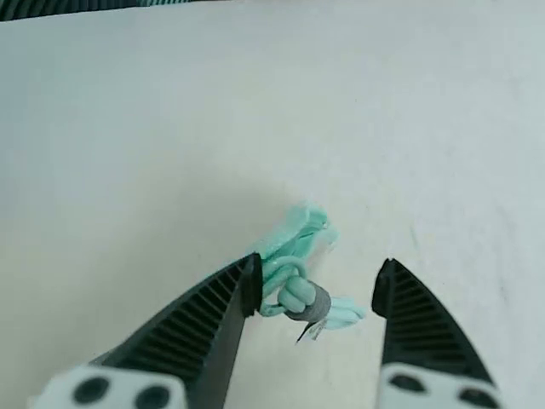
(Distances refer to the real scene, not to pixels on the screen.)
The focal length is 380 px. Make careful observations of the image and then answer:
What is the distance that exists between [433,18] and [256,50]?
0.187 m

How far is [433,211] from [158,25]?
1.334 feet

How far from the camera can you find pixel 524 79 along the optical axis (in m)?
0.335

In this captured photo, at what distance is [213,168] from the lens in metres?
0.410

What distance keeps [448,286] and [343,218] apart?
0.100 metres

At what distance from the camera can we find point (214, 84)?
44.3 centimetres

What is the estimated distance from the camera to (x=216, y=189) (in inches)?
15.74

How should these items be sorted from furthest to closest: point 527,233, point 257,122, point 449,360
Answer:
point 257,122 > point 527,233 > point 449,360

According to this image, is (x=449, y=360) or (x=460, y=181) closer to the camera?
(x=449, y=360)

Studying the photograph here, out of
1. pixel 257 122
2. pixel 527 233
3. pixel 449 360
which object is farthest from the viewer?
pixel 257 122

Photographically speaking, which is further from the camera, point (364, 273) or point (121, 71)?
point (121, 71)

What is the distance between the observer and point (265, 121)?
15.94 inches

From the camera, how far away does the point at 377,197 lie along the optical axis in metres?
0.340

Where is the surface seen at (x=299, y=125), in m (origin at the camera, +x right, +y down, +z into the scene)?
(0.018, -0.081, 0.389)

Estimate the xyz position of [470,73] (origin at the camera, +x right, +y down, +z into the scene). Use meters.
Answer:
(0.172, -0.120, 0.351)

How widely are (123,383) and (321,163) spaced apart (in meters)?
0.310

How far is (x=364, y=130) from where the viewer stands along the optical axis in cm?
36.3

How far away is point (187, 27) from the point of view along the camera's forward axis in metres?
0.477

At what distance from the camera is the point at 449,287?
30.0 cm

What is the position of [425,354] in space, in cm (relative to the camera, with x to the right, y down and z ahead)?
(3.1, 3.3, 8.5)

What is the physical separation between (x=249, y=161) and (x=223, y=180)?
0.034m

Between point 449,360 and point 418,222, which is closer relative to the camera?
point 449,360

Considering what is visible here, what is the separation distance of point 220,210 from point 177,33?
24.7 cm
